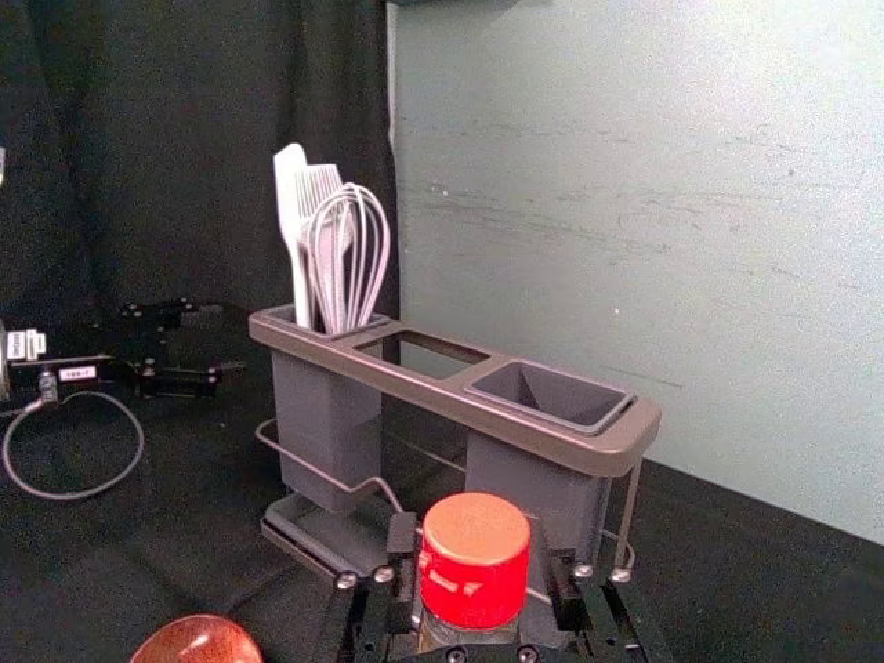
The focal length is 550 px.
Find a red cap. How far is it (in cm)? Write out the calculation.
Pixel: (477, 553)
Endpoints: (465, 631), (483, 492)
Apparent size = sqrt((483 - 465)**2 + (631 - 492)**2) = 140 px
Actual size ~ 3.8 cm
Depth = focal length * actual size / apparent size = 550 * 3.8 / 140 = 14.9 cm
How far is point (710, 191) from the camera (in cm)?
67.7
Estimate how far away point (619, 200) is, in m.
0.748
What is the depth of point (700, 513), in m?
0.427
